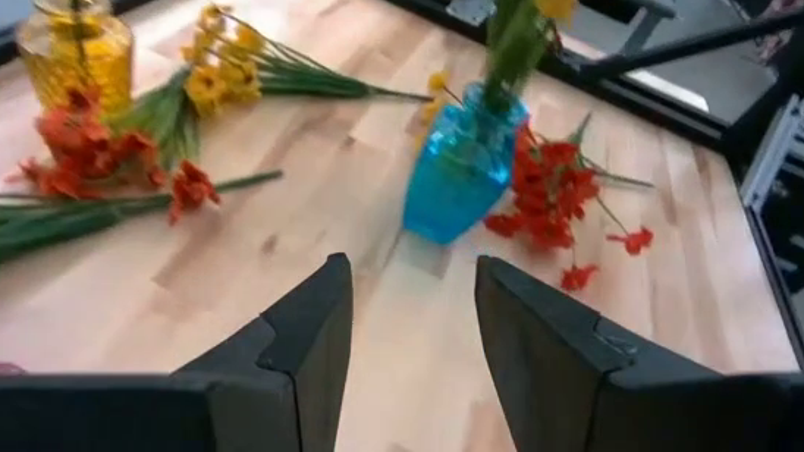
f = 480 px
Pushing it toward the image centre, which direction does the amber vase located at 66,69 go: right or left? Right.
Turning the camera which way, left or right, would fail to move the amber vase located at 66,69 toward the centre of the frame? Right.
